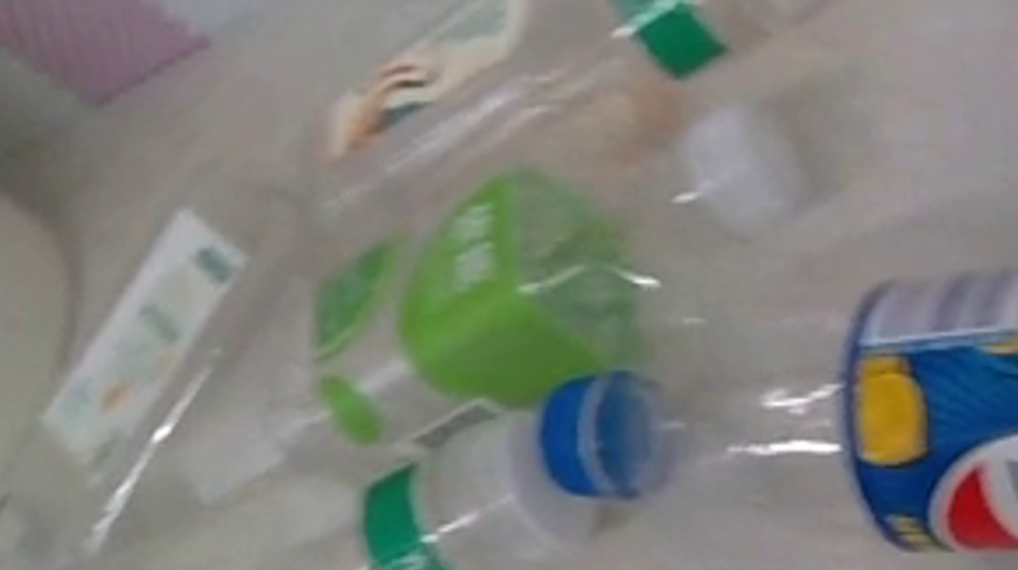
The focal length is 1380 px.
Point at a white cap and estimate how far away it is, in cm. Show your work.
Position in the image: (743, 166)
Endpoints: (708, 112), (777, 221)
Size in the image = √((777 - 708)² + (221 - 112)²) = 129 px
Real size ≈ 3.3 cm
Distance = focal length × real size / size in the image = 1380 × 3.3 / 129 = 35.3 cm
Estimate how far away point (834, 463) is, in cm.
27.3
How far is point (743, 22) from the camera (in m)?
0.382
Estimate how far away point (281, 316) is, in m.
0.407
